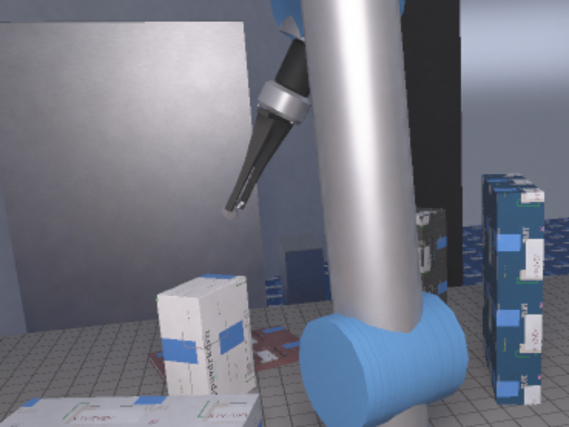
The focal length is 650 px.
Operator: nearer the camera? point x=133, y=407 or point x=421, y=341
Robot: point x=421, y=341
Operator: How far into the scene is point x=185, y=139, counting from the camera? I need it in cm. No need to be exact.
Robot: 204
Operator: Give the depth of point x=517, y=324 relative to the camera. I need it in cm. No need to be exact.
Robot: 75
